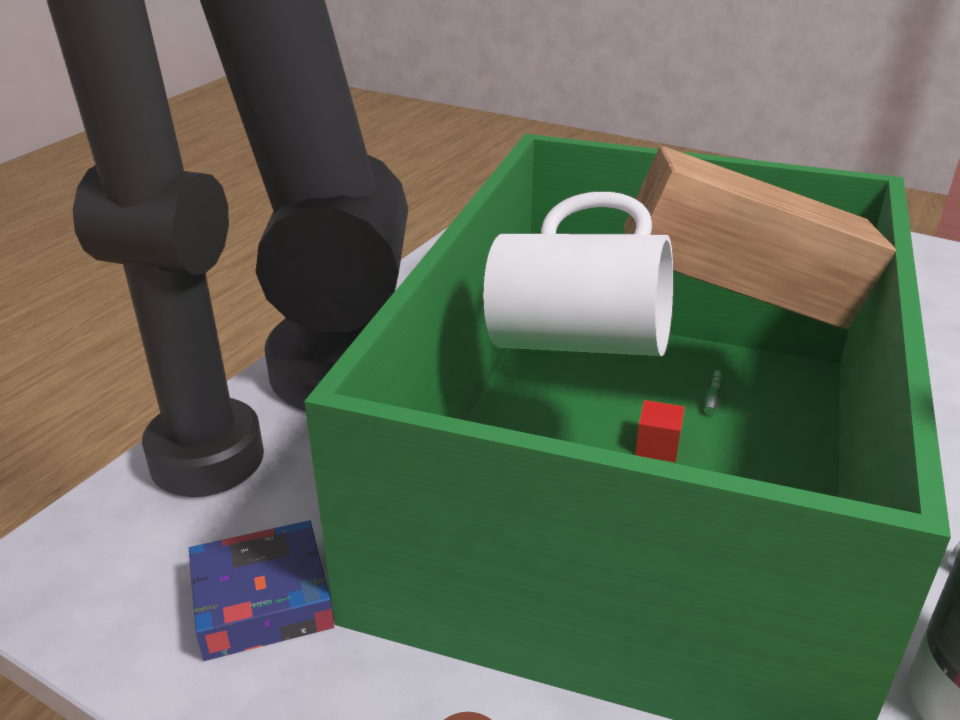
> distance camera the block near (659,431)
Reply in plain English.
The distance from the camera to the block near (659,431) is 66.0 centimeters.
> Need depth of the surface at (104,303) from the camera. Reply in plain English.
The distance between the lens and the surface at (104,303) is 217.7 centimeters.
> What distance separates the box near (258,590) from the block near (659,431)? Reply in plain English.
A straight line from the box near (258,590) to the block near (659,431) would be 30.1 centimeters long.
> What's the z-distance of the plug near (713,395) from the camera? Reply in plain English.
The plug near (713,395) appears at a camera distance of 71.9 centimeters.
> Tell me the distance between the surface at (104,303) and the plug near (713,395). Reply in plain English.
The distance of the surface at (104,303) from the plug near (713,395) is about 182.6 centimeters.
